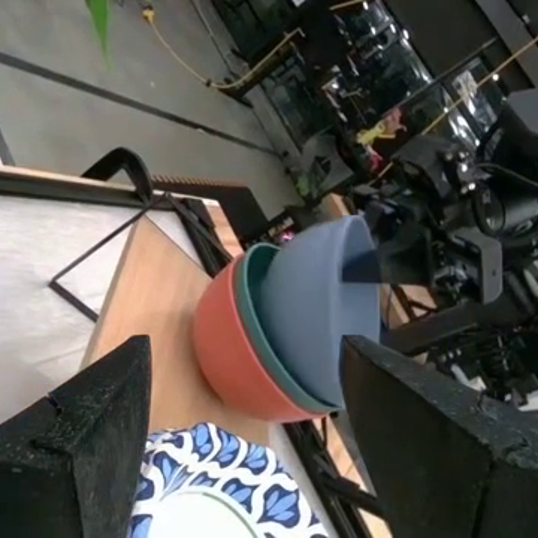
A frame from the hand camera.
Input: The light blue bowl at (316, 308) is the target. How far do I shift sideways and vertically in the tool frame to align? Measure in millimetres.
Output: 69 right, 85 down
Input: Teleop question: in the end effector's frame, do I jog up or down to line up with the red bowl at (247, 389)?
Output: down
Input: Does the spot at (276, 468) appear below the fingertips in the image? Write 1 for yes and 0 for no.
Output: 1
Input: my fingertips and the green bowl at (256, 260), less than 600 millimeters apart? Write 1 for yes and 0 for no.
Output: 1
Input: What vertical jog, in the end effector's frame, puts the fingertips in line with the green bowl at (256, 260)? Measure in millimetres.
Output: 70 down
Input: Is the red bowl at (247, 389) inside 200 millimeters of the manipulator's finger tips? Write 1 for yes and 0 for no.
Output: 0
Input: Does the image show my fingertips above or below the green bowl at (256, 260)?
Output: below
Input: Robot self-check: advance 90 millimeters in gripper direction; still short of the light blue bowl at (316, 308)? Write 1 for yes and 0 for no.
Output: 1
